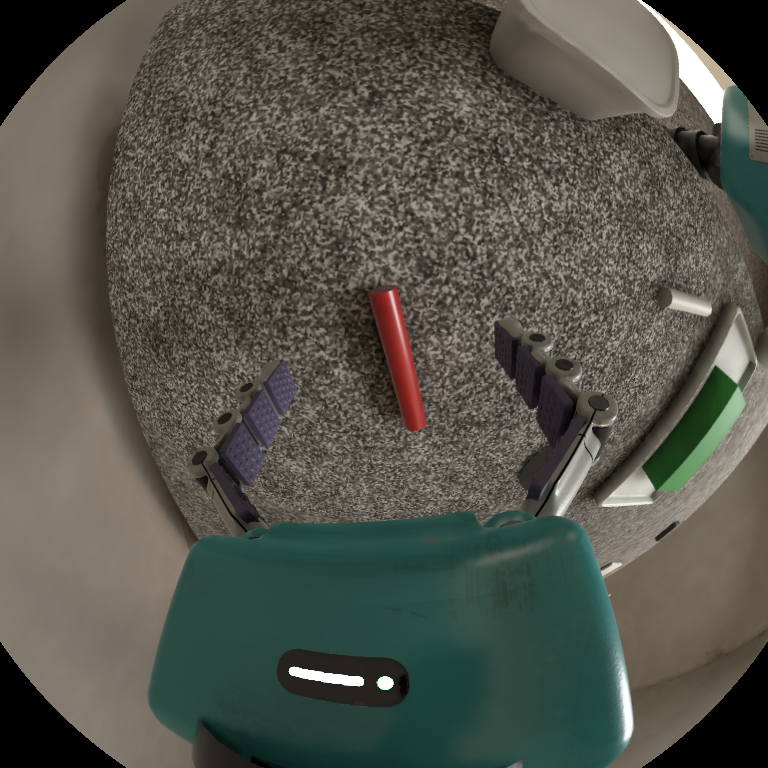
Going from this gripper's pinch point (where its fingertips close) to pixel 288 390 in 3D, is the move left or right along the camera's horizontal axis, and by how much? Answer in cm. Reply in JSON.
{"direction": "left", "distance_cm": 5.7}

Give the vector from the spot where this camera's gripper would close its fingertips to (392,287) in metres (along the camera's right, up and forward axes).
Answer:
(0.003, 0.049, 0.027)

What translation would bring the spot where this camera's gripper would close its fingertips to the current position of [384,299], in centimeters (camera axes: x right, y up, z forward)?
(-0.2, 3.9, 2.2)

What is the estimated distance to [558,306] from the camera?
0.612 ft

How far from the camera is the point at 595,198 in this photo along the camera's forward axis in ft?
0.438

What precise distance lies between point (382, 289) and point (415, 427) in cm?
11.6

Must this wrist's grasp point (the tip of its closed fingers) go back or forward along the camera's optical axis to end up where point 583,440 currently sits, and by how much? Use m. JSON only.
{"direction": "back", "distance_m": 0.086}

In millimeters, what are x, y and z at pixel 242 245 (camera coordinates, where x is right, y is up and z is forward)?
(-102, 100, 166)

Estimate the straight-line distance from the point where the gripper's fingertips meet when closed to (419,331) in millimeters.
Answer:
65

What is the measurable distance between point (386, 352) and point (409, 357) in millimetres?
17

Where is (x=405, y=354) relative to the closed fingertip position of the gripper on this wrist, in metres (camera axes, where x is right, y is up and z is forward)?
(0.013, 0.006, 0.046)

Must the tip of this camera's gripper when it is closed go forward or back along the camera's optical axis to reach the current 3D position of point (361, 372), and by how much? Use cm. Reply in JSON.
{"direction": "forward", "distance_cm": 7.7}

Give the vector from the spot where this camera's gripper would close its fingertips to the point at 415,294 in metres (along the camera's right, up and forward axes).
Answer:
(0.020, 0.048, 0.040)

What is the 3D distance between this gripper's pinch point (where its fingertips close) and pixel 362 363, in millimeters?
75

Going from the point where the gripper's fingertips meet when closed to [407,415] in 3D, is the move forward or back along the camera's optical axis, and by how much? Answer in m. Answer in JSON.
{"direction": "forward", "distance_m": 0.077}

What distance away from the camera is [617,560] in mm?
717

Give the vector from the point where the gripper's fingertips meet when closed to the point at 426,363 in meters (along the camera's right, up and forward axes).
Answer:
(0.031, 0.002, 0.071)

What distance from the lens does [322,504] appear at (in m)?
0.342

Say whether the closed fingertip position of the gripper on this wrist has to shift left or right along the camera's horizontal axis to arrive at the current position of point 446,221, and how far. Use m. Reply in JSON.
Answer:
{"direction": "right", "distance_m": 0.039}

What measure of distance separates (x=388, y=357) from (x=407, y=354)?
0.014 meters
